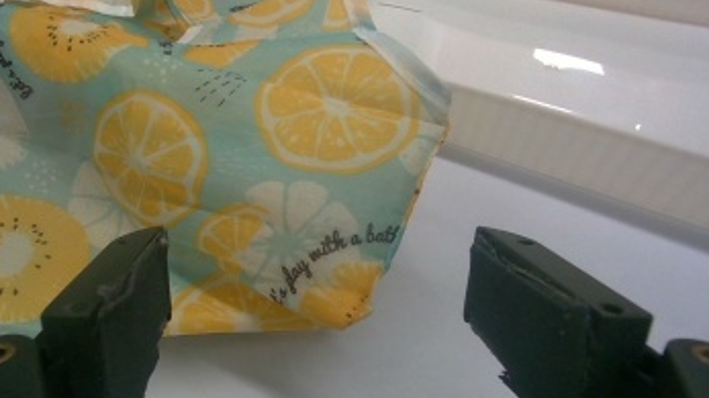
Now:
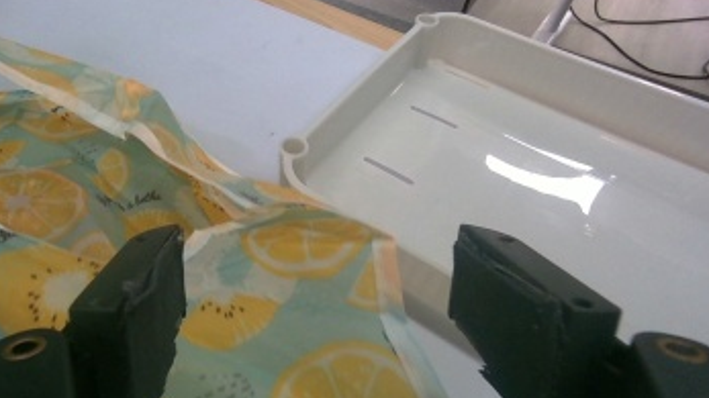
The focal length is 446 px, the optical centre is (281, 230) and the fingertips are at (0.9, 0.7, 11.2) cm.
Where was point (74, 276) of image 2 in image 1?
[87, 20]
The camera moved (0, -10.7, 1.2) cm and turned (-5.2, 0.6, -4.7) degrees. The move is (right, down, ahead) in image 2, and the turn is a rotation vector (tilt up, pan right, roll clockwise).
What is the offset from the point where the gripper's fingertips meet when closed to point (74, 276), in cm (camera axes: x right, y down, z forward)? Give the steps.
Same point in image 1: (87, 20)
Lens distortion: small
Corrected for the turn = (87, 20) rotated by (5.2, -0.6, 4.7) degrees = (92, -50)
Disparity in y = -50 - 276 = -326 px
Pixels from centre = -50 - 230 = -280 px
Depth = (focal length * move down - pixels from centre * move ahead) / disparity = (446 * (-10.7) - (-280) * 1.2) / (-326) = (-4772.2 - (-336)) / (-326) = -4436.2 / (-326) = 13.6 cm
Right of the camera = (x - centre x) * depth / focal length = (74 - 281) * 13.6 / 446 = -6.3 cm
Down from the camera = (y - centre y) * depth / focal length = (276 - 230) * 13.6 / 446 = 1.4 cm
Offset = (right, down, depth) - fingertips = (-6.3, 1.4, 13.6) - (0.9, 0.7, 11.2) = (-7.2, 0.7, 2.4) cm
Between the fingers? no
